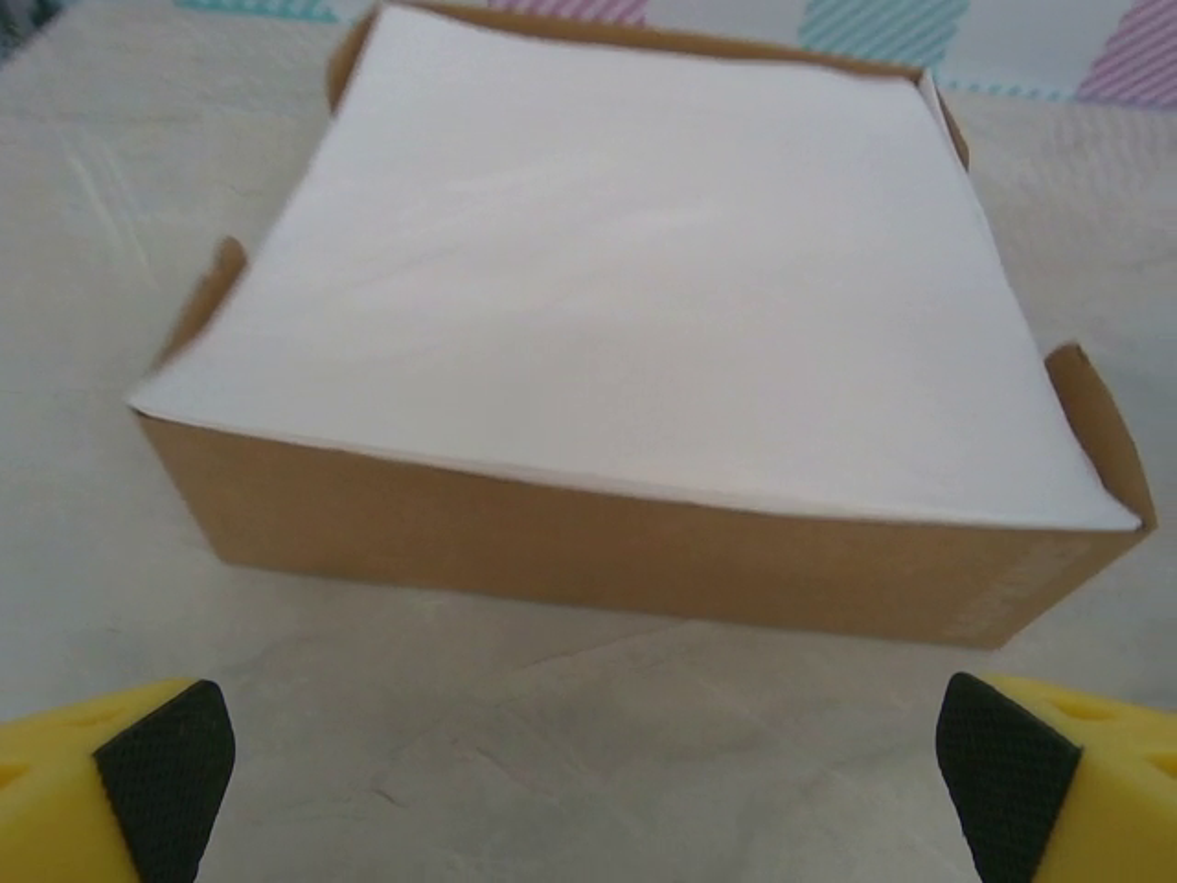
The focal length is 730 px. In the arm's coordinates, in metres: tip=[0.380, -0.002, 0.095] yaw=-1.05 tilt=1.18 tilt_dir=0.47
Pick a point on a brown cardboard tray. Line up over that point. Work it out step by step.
Brown cardboard tray: at (607, 552)
Spot straight below the gripper: (543, 851)
Error right in the image ≈ 0.011 m
Error up in the image ≈ 0.053 m
Image right, in the arm's axes = (cos(yaw), sin(yaw)) = (cos(-1.05), sin(-1.05)) = (0.498, -0.867)
Image up, in the arm's axes = (-sin(yaw), cos(yaw)) = (0.867, 0.498)
Move = error right × image right + error up × image up = 0.011 × (0.498, -0.867) + 0.053 × (0.867, 0.498) = (0.051, 0.017) m
New position = tip + move = (0.380, -0.002) + (0.051, 0.017) = (0.431, 0.015) m
Length of the move = √(0.051² + 0.017²) = 0.054 m
Lined up to begin with (within 0.02 m)? 0.054 ≥ 0.02, so no
